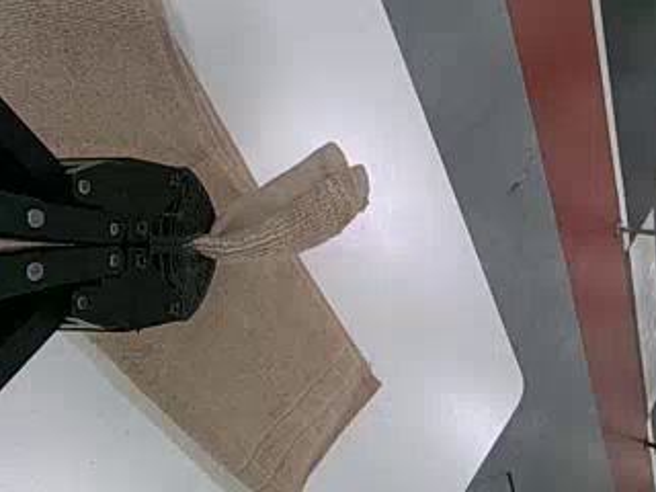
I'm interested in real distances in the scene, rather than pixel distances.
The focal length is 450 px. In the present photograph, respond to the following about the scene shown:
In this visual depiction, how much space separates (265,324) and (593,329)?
3.244 m

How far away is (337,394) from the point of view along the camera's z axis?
48.1 centimetres

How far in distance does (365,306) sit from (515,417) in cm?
243.5

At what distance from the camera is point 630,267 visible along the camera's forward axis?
322.8 cm

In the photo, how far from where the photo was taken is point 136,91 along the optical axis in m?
0.308

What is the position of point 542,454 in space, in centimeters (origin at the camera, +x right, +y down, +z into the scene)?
(139.7, 136.1, 277.1)

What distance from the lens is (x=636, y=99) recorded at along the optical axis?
2863 millimetres

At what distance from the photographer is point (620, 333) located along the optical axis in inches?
129.27

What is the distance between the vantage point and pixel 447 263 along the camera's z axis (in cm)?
57.5

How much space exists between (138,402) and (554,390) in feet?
9.812

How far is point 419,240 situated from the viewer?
21.05 inches

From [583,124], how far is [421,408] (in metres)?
2.495

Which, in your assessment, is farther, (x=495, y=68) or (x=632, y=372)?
(x=632, y=372)

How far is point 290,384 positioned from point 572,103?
255.6 cm

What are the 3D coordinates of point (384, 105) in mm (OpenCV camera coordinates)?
(61, -150, 469)

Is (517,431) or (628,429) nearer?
(517,431)

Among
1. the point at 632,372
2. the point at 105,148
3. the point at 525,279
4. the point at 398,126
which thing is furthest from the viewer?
the point at 632,372

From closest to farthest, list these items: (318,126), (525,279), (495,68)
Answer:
1. (318,126)
2. (495,68)
3. (525,279)

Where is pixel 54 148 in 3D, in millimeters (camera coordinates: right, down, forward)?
(-170, -61, 292)

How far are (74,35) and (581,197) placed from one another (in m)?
2.860

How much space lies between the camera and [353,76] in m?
0.441

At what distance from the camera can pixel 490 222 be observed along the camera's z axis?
2.042 m

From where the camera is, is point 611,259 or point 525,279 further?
point 611,259
